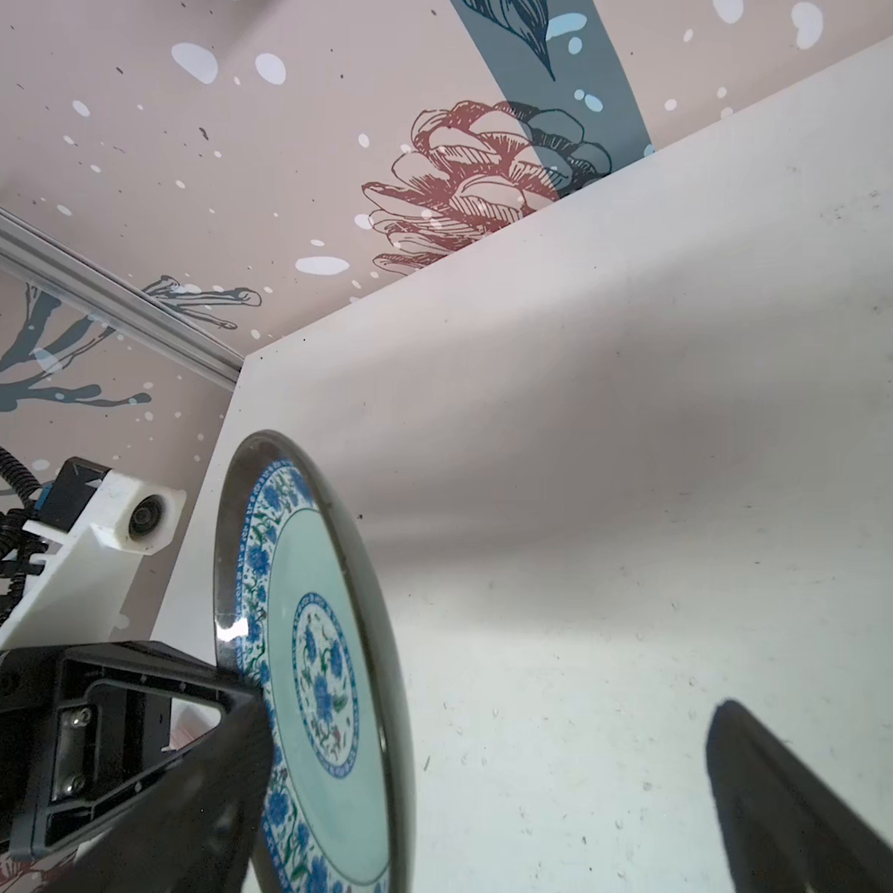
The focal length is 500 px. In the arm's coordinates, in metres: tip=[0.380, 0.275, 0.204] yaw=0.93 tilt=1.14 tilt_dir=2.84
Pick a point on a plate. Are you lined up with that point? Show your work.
Plate: pixel (321, 658)
Going straight down, the gripper lands at: (734, 752)
Error right in the picture ≈ -0.086 m
Error up in the picture ≈ 0.025 m
Picture right, in the arm's axes = (cos(yaw), sin(yaw)) = (cos(0.93), sin(0.93)) = (0.598, 0.802)
Picture up, in the arm's axes = (-sin(yaw), cos(yaw)) = (-0.802, 0.598)
Move = error right * picture right + error up * picture up = -0.086 * (0.598, 0.802) + 0.025 * (-0.802, 0.598) = (-0.071, -0.054) m
Goal = tip + move = (0.380, 0.275) + (-0.071, -0.054) = (0.309, 0.221) m
Length of the move = sqrt((-0.071)^2 + (-0.054)^2) = 0.089 m
Lined up (within 0.02 m)? 0.089 >= 0.02, so no
